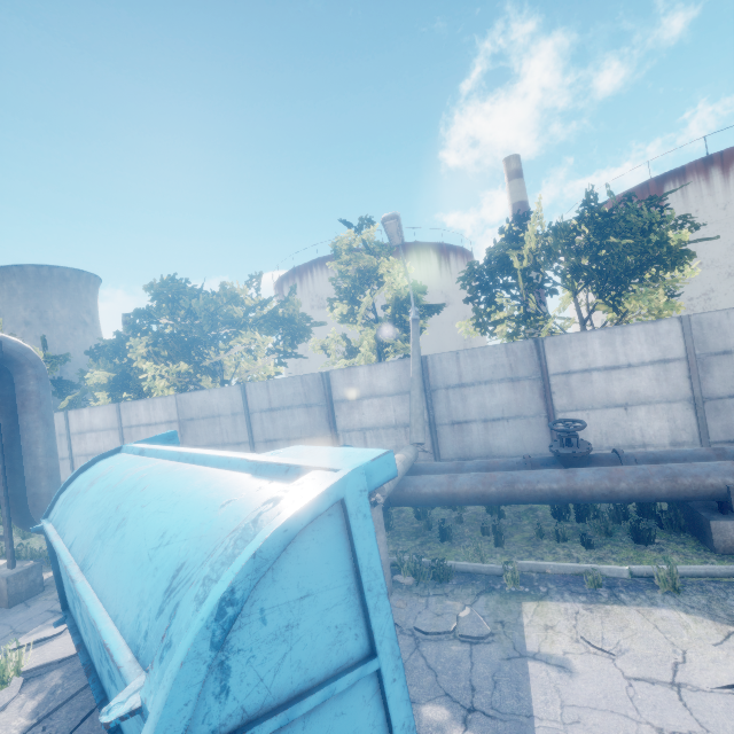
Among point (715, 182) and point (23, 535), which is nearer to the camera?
point (23, 535)

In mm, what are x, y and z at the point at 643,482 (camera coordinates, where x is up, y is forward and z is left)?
(-1822, 5801, -4378)

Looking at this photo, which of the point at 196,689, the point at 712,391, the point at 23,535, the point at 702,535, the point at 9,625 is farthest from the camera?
the point at 23,535

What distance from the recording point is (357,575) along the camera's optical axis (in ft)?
6.96

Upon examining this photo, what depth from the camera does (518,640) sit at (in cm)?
438

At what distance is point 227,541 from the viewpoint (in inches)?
75.1

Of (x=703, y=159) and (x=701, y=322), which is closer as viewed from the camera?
(x=701, y=322)

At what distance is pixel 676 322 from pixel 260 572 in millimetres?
9864

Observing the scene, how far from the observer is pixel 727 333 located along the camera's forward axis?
781 centimetres

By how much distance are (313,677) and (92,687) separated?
3.47 meters

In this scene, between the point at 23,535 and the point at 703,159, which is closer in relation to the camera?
the point at 23,535

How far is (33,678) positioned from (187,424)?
8103mm

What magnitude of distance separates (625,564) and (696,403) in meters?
4.58

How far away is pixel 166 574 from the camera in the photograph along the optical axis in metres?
2.24

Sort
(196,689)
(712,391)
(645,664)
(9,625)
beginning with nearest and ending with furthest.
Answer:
1. (196,689)
2. (645,664)
3. (9,625)
4. (712,391)

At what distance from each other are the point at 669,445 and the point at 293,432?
9.49m

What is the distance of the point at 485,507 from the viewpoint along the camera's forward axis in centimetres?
816

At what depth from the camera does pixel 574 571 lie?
5492 mm

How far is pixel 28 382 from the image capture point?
788 cm

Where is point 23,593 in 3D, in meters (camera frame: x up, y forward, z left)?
(-4.38, 7.10, 6.65)

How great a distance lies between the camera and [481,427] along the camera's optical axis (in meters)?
9.49

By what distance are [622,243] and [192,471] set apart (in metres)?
13.4

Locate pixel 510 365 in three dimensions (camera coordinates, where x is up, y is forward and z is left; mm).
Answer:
(43, 9227, -3619)
